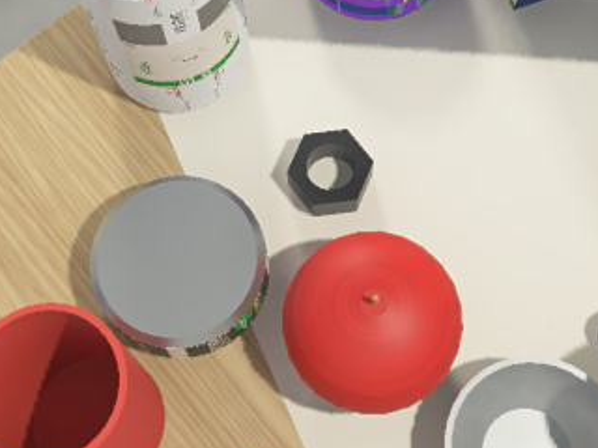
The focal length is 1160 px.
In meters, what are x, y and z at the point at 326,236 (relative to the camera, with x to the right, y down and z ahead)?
(0.014, 0.006, 0.594)

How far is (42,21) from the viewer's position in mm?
1440

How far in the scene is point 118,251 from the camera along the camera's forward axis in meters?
0.559

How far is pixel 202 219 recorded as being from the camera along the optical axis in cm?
56.2

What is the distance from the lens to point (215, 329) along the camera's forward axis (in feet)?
1.798

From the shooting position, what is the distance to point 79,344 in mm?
544

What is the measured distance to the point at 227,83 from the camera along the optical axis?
0.602 metres

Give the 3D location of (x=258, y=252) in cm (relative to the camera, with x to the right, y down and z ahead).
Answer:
(-1.9, 1.4, 55.7)

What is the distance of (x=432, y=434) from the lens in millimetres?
565

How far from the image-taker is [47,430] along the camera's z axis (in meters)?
0.567

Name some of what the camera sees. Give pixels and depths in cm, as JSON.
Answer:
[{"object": "can", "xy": [180, 266], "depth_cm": 55.6}, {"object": "nut", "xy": [329, 148], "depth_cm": 59.3}]
